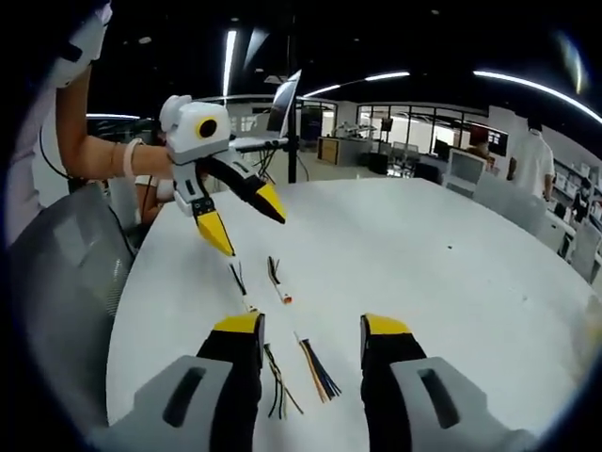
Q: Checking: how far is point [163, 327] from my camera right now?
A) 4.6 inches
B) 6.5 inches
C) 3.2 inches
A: B)
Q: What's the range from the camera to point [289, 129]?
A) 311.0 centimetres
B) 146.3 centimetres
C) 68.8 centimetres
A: C)
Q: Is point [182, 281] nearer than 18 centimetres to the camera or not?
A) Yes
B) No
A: B)
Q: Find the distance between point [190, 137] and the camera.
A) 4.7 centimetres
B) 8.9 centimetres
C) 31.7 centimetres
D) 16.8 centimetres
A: D)
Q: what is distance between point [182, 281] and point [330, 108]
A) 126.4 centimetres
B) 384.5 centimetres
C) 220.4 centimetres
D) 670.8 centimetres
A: D)
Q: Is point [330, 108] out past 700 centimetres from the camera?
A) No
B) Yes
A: A)
